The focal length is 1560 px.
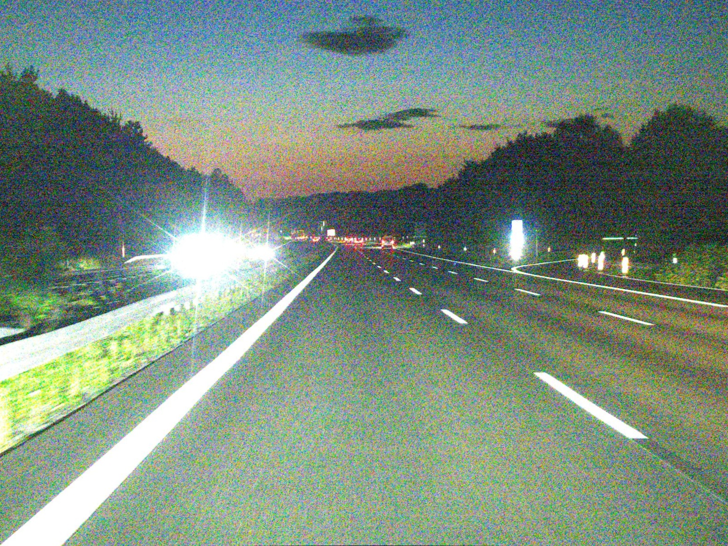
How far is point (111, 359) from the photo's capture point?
1863 cm

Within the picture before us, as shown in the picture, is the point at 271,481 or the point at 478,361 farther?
the point at 478,361

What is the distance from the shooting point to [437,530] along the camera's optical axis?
28.2ft

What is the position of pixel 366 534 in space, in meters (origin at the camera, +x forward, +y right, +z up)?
(8.39, 0.01, -1.40)

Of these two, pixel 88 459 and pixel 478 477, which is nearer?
pixel 478 477

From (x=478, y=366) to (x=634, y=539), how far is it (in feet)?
39.2

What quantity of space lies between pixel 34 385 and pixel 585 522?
22.2 ft

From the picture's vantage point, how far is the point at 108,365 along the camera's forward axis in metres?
17.7

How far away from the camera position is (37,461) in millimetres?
11103

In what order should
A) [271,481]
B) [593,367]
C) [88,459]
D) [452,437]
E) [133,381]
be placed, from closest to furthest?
[271,481]
[88,459]
[452,437]
[133,381]
[593,367]

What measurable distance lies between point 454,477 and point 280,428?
2879mm

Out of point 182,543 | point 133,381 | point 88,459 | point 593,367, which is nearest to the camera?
point 182,543

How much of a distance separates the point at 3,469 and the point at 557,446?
167 inches

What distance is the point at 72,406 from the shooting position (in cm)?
1528

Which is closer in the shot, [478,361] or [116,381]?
[116,381]

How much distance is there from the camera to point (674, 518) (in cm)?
903

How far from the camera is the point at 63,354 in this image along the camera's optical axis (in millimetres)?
15723

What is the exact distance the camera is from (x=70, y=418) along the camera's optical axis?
48.1 ft

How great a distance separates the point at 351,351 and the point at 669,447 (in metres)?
10.7

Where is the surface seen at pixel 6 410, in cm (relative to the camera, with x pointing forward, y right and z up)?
(1276, -293, -111)

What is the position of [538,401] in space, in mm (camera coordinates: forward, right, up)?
(15925, 1778, -1307)

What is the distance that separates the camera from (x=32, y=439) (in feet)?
42.9

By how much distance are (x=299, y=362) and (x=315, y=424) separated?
22.0 ft
